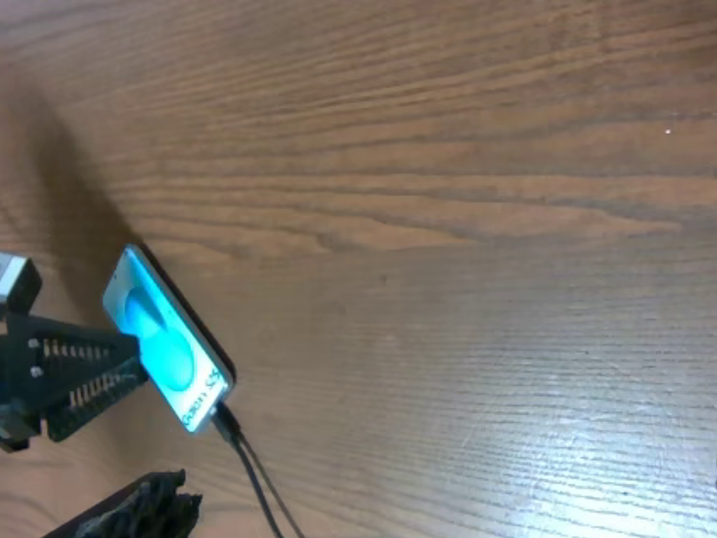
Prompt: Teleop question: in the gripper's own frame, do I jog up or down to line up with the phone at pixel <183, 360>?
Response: Shift down.

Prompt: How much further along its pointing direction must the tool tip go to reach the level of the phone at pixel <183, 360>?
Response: 28 centimetres more.

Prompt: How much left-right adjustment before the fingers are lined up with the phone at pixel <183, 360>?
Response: Probably 19 centimetres left.

